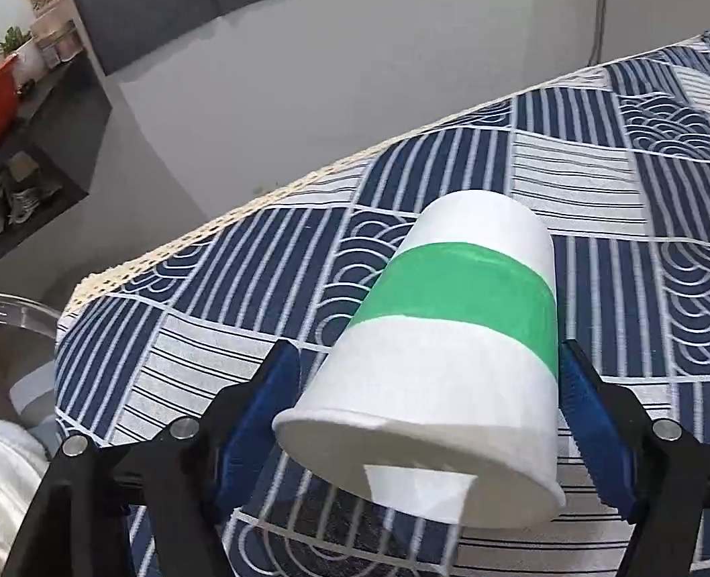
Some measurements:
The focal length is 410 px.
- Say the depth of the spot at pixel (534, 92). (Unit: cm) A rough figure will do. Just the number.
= 24
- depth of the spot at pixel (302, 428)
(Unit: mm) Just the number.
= 81
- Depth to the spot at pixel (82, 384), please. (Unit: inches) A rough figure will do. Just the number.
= 7
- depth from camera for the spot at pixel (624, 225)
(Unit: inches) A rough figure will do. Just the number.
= 6
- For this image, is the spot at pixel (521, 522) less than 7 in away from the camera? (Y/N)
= Y
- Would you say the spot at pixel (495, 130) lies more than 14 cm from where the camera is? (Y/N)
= Y
